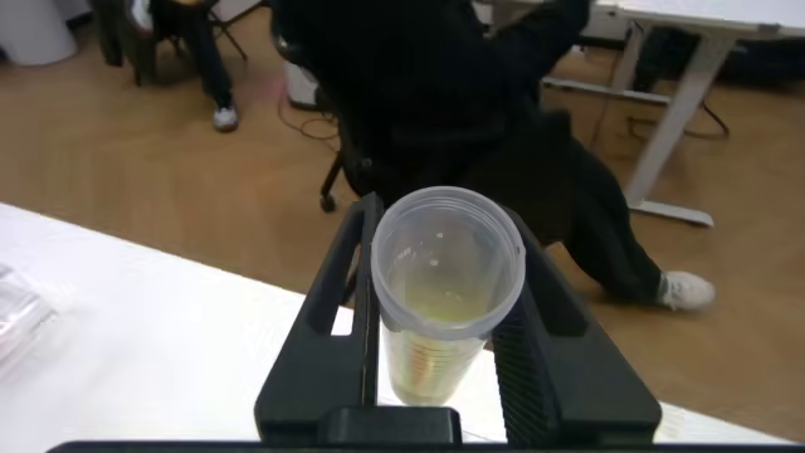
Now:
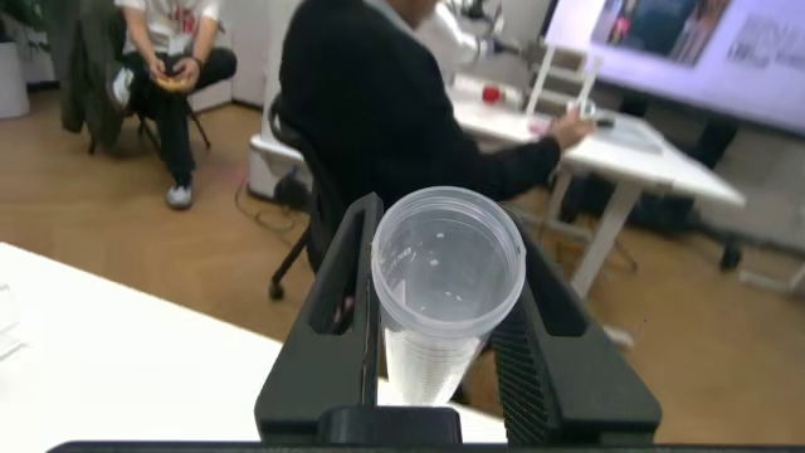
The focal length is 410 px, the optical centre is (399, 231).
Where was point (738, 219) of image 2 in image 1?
out of view
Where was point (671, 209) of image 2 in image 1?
[781, 54]
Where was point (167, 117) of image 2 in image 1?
[194, 37]
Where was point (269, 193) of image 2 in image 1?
[310, 101]
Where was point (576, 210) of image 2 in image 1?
[655, 72]
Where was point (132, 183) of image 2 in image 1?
[180, 110]
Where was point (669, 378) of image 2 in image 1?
[754, 257]
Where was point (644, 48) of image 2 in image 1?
out of view
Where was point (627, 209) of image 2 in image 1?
[715, 66]
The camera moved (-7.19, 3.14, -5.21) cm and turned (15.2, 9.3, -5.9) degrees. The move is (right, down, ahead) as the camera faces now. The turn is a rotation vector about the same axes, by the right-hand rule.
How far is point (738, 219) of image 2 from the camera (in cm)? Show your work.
In image 1: out of view, so can't triangulate
Depth by eye ≈ 290.0 cm
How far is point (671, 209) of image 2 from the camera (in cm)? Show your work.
In image 1: (781, 54)
Lens distortion: small
Corrected for the turn = (781, 54) rotated by (-15.2, -9.3, 5.9) degrees = (663, 215)
Shift in x = 663 − 671 = -8 px, too small to triangulate
Depth by eye ≈ 269.1 cm
